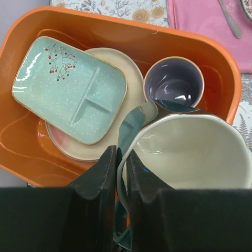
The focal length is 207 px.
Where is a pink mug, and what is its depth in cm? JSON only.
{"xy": [174, 81], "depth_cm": 36.1}
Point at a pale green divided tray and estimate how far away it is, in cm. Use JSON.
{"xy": [70, 86], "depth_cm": 36.6}
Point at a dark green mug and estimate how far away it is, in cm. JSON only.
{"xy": [195, 154], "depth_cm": 15.9}
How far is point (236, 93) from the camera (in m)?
0.246
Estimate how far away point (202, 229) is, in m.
0.030
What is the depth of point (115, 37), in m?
0.342
